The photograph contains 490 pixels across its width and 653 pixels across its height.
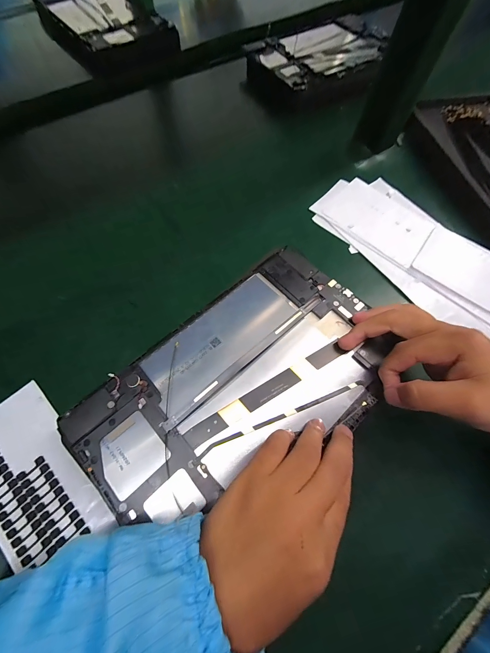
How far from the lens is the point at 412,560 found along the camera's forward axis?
0.197 meters

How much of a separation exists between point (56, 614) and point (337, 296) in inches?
10.06

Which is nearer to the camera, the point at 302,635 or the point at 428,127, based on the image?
the point at 302,635

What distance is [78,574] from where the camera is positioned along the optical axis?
0.426 feet

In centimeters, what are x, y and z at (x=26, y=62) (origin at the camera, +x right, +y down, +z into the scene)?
(-63.6, -76.5, 79.1)

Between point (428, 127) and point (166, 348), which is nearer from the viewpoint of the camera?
point (166, 348)

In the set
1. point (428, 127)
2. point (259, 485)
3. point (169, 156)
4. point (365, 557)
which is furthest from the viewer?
point (169, 156)

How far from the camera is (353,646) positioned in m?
0.178

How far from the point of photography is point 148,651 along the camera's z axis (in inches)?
4.36

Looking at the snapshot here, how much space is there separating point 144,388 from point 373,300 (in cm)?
23.6

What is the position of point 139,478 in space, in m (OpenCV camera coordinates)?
(-0.071, 0.101, 0.181)

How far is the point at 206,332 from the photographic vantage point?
226mm

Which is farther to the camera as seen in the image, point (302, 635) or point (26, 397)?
point (26, 397)

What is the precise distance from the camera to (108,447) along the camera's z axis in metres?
0.189

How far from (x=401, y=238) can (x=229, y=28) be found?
1.353 metres

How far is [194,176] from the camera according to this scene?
85.3 centimetres

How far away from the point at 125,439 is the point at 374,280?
271 mm

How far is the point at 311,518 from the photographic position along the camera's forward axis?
139 mm

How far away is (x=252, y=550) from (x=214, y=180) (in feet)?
3.047

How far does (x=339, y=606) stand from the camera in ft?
0.630

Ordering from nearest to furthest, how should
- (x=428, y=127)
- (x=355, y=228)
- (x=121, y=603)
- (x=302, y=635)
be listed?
(x=121, y=603) → (x=302, y=635) → (x=355, y=228) → (x=428, y=127)

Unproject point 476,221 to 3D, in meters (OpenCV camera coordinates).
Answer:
(0.259, -0.118, 0.305)
